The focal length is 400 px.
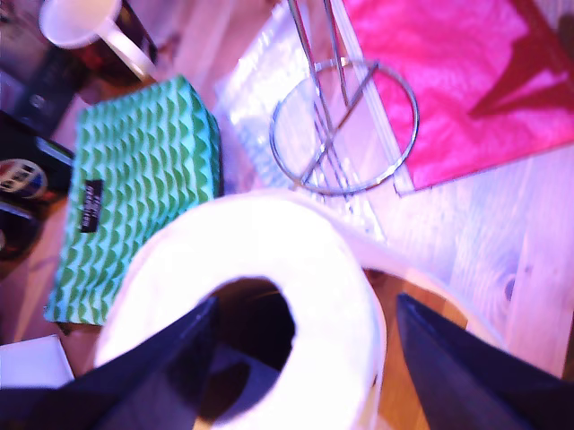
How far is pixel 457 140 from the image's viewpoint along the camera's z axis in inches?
13.62

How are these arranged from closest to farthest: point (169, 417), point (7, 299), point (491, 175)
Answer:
point (169, 417) < point (491, 175) < point (7, 299)

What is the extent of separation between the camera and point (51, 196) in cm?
39.9

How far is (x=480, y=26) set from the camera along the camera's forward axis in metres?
0.370

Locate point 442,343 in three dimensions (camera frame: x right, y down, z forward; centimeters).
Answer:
(3.6, 3.0, 9.7)

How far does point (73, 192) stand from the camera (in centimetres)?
39.3

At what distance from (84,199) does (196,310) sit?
12.59 inches

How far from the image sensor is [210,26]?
44.2 centimetres

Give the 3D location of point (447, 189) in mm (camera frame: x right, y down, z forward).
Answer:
(128, -25, 337)

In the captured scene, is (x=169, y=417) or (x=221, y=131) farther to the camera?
(x=221, y=131)

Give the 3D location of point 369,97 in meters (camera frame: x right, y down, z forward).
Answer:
(0.071, -0.114, 0.376)

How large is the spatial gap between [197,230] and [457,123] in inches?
10.95

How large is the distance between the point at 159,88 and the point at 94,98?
127mm

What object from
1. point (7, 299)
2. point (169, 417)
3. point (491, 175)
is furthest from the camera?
point (7, 299)

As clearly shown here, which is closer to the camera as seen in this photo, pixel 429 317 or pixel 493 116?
pixel 429 317

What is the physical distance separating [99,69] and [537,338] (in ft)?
1.496

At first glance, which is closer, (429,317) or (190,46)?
(429,317)

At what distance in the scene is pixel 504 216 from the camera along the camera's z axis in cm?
32.2

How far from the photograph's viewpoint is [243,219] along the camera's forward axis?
15.1cm

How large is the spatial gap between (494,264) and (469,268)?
0.018m

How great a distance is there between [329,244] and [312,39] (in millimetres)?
330

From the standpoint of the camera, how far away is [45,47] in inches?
16.00

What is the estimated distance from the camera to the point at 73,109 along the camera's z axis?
1.470 feet
